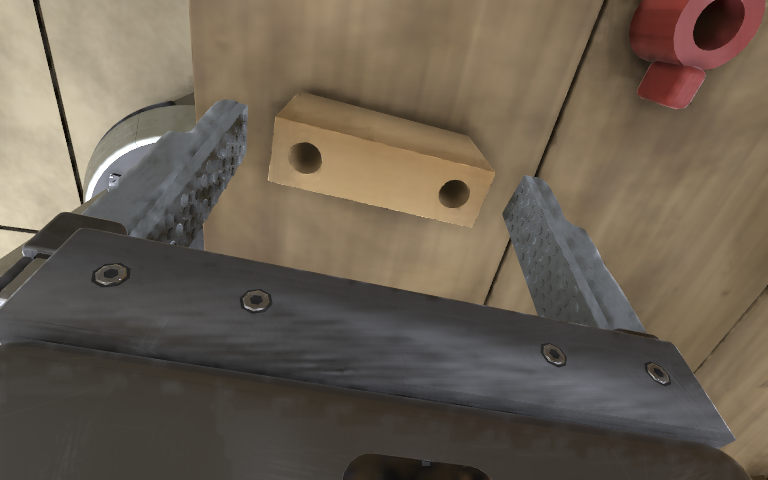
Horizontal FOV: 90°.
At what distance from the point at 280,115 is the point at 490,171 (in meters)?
0.076

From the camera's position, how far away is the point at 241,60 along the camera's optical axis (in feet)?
0.538

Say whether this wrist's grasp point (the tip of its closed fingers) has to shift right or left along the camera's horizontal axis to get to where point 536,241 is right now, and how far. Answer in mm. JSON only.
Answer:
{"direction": "right", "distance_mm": 51}

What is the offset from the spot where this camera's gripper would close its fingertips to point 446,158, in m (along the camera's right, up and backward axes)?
(0.021, 0.000, 0.010)

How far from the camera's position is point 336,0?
0.505ft

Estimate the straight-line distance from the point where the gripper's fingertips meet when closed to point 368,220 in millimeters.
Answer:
58

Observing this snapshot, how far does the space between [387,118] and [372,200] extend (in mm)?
45

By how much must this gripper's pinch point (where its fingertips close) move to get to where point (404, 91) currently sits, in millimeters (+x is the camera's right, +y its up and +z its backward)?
(8, 36, -22)

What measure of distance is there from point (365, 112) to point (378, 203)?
47mm

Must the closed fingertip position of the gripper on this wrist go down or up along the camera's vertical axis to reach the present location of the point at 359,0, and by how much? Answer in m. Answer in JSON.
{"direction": "up", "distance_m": 0.066}

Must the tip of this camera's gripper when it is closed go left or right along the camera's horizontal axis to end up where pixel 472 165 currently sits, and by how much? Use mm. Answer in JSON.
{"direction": "right", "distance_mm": 31}

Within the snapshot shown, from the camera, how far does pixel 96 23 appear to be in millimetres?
828

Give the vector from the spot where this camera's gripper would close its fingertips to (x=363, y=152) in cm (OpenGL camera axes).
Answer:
(-0.8, 0.1, 1.4)

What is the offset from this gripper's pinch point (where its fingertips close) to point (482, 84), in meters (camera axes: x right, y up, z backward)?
(0.042, 0.039, -0.021)

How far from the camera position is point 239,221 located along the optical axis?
20.3 centimetres

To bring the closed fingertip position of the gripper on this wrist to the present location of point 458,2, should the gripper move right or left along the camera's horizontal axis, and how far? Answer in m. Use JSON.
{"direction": "right", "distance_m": 0.029}

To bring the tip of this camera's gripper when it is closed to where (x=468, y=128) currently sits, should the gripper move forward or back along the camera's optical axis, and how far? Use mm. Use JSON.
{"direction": "forward", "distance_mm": 31}

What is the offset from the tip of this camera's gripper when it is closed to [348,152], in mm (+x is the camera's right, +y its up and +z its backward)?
(-14, 1, 14)

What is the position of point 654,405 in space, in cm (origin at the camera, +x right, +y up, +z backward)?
(4.5, -2.7, -6.4)

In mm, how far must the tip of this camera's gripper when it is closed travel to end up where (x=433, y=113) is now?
45
